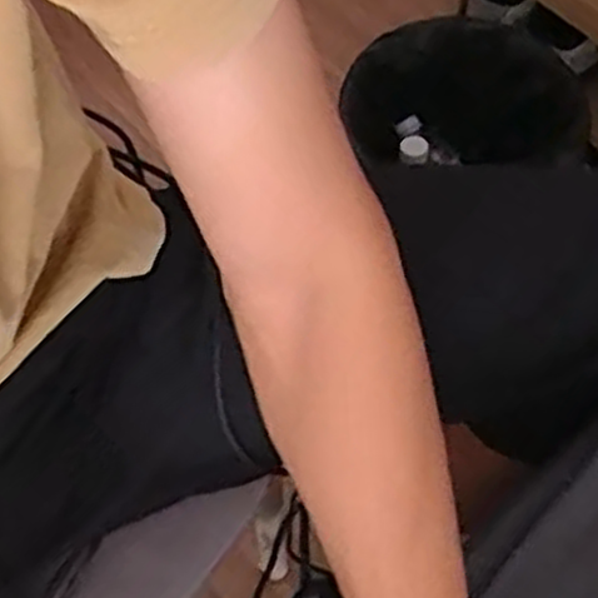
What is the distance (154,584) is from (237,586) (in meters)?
0.407

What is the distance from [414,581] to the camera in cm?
42.5

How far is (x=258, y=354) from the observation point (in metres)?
0.416

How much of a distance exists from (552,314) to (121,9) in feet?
1.384

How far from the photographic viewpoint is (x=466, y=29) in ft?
3.245

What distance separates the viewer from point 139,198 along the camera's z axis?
530mm

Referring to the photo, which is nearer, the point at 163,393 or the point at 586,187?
the point at 163,393

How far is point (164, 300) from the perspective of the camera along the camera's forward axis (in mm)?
523

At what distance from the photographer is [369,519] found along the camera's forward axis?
0.418 m

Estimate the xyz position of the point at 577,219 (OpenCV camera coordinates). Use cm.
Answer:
(19.2, -5.4, 60.4)

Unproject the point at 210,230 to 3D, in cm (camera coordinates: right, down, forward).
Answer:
(-3.6, -2.9, 37.7)

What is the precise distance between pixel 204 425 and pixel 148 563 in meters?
0.106

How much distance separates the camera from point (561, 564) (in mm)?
572

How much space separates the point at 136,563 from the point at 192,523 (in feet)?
0.127

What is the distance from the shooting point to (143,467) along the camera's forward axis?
0.546 meters

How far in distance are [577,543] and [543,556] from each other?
0.94 inches

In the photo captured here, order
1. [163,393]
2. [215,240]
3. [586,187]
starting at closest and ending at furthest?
[215,240] → [163,393] → [586,187]

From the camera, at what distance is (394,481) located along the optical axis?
1.333 ft

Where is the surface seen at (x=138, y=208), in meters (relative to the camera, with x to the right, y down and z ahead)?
(-0.090, -0.052, 0.521)

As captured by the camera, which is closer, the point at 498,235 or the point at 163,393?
the point at 163,393

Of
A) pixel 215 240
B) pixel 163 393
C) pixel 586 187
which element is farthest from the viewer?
pixel 586 187

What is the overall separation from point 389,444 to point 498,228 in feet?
0.893
